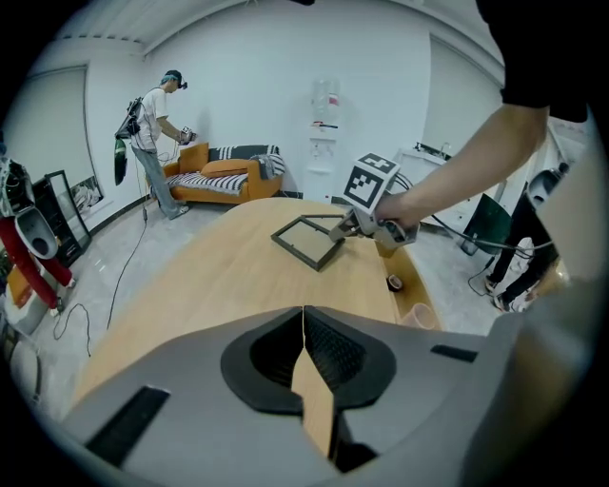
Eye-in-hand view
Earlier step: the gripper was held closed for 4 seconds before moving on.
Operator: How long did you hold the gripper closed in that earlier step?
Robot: I held it closed for 4 seconds.
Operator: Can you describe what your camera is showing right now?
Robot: An arm reaches across a wooden table with a handheld gripper near a dark rectangular frame, while other people stand around a white-walled room.
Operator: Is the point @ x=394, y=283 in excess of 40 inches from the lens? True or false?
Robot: False
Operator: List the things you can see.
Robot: I can see a wooden table, a dark frame, a handheld gripper with black-and-white markers, a sofa with cushions, a water dispenser, cables and several people.
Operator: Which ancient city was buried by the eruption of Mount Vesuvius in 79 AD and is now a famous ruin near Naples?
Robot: Pompeii was buried by that eruption.
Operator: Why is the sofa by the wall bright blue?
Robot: It isn't blue; it's orange.
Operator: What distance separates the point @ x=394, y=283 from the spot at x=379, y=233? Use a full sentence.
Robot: The straight-line distance between the point @ x=394, y=283 and the spot at x=379, y=233 is 10.2 inches.
